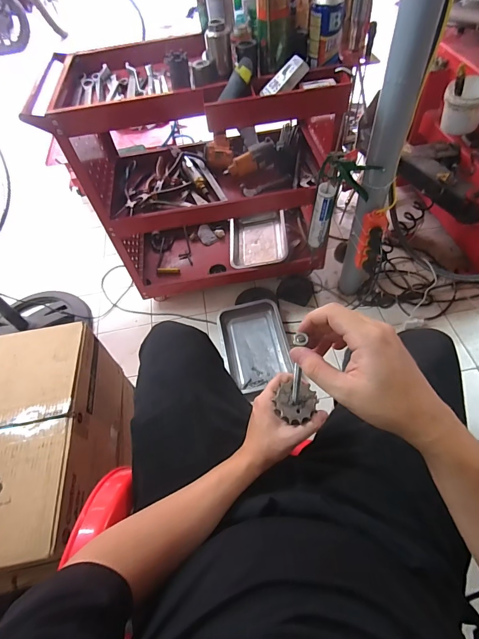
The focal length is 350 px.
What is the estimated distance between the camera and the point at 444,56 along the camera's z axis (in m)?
1.216

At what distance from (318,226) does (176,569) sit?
0.936 meters

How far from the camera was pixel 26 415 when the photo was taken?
0.617 metres

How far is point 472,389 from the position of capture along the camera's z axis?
1.070 m

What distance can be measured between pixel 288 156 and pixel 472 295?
0.815m

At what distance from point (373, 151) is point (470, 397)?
2.573ft

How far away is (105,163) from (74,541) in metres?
1.053

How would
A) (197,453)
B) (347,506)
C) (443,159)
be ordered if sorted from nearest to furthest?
(347,506) → (197,453) → (443,159)

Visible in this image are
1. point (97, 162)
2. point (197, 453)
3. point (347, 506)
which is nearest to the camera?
point (347, 506)

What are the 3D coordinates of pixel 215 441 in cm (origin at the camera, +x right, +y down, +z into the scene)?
(-3.1, 15.8, 45.7)

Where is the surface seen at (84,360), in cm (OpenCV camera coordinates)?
(-30.4, 8.1, 69.0)

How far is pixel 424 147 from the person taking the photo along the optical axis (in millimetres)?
1144

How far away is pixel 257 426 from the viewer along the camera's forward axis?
1.467 feet

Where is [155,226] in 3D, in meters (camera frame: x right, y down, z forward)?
(-0.349, -0.388, 1.445)

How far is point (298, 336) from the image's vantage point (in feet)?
1.000

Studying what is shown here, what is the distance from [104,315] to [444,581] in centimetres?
126.3

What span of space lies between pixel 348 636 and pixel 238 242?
50.20 inches

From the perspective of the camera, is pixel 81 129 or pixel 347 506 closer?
pixel 347 506

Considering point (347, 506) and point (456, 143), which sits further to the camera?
point (456, 143)

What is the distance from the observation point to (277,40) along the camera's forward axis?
0.705 m

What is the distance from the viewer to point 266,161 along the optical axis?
110.0cm

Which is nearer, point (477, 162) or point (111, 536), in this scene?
point (111, 536)

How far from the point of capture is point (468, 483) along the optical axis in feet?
0.851
